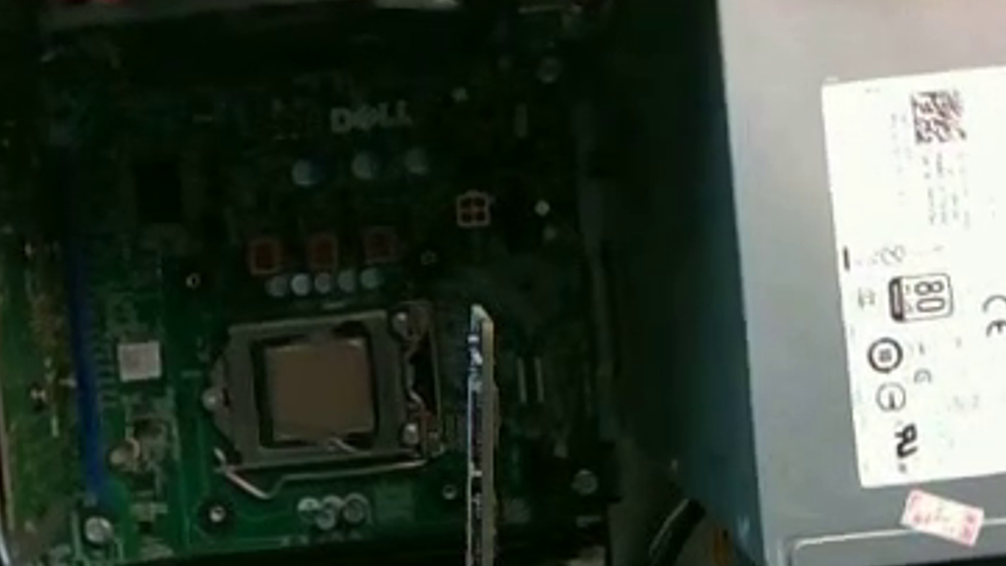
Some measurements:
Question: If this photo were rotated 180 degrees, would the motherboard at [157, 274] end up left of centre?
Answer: No

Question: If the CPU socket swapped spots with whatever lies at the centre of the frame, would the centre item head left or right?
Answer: Left

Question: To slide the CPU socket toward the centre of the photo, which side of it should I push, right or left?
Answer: Left

